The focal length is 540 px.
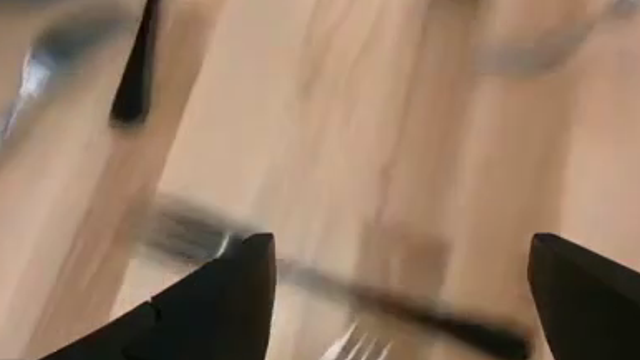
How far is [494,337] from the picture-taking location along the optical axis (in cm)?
21.3

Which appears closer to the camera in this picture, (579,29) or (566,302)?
(566,302)

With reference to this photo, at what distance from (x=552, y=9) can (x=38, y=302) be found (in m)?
0.267

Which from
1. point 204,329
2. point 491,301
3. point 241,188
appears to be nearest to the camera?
point 204,329

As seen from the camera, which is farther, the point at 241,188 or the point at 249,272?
the point at 241,188

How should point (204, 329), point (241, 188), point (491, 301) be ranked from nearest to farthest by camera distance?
1. point (204, 329)
2. point (491, 301)
3. point (241, 188)

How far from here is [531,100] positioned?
240mm

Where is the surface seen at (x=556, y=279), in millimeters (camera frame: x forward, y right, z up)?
(92, 41, -17)

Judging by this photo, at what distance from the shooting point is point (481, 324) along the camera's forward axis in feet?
0.705

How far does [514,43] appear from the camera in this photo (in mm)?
249

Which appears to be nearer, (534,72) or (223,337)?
(223,337)

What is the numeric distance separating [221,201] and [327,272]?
5.6 cm

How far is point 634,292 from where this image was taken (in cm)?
7.5

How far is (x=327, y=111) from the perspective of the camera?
0.807 feet

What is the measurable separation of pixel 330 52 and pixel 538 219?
0.398ft

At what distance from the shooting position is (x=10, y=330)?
228 millimetres

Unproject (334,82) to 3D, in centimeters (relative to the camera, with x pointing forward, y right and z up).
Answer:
(25.0, 0.7, 4.6)

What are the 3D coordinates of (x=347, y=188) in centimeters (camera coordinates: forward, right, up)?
(23.5, 1.2, -0.3)

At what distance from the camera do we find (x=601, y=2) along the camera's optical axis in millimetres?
251

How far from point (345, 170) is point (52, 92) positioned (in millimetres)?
144

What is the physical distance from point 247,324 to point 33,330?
178 millimetres

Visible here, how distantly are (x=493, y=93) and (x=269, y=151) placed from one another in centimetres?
10.6

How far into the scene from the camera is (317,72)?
0.826 feet
